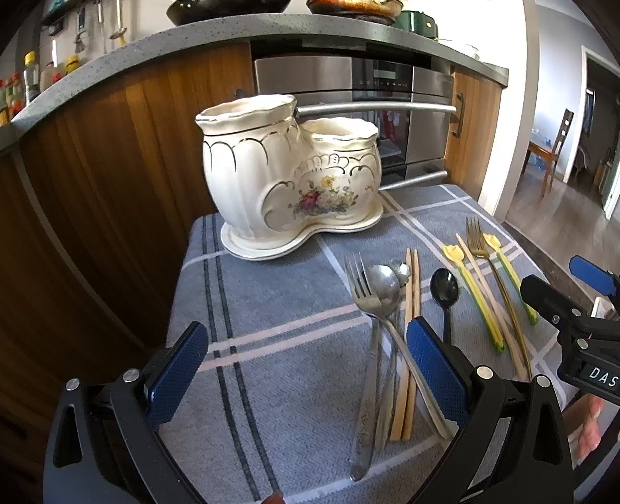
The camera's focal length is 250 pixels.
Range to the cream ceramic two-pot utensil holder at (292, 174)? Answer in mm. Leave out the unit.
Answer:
192
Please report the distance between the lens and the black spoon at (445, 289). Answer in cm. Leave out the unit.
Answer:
20.4
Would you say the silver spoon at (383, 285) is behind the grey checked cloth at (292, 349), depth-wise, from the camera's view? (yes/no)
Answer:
yes
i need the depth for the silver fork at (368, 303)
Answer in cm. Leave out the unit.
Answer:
20.9
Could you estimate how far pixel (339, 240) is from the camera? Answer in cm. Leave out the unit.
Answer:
27.6
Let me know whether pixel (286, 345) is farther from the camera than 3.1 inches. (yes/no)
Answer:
yes
